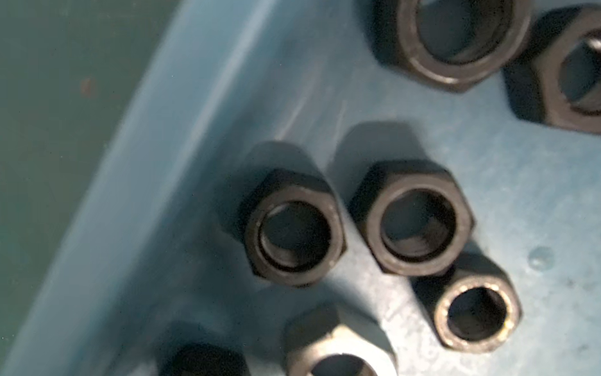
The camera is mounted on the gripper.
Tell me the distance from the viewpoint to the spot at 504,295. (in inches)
3.9

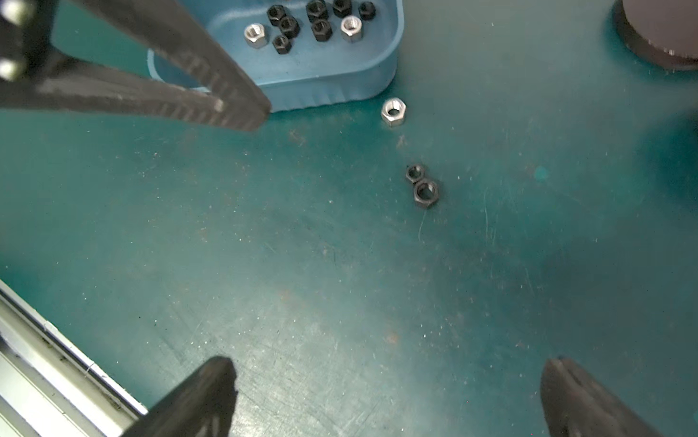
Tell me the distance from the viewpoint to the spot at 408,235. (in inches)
12.0

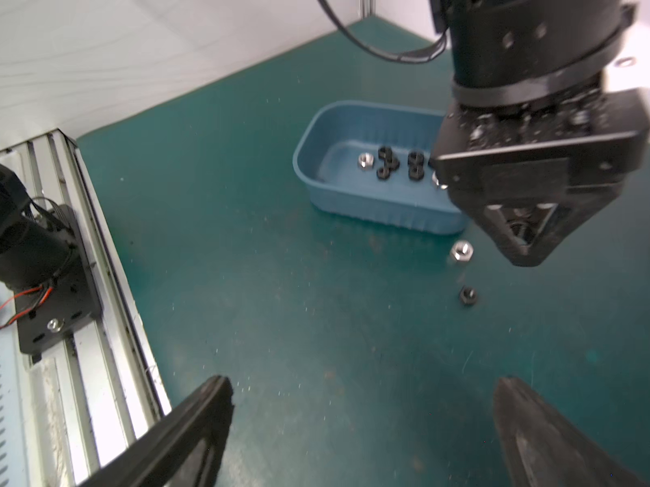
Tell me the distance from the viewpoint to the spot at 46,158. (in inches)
19.9

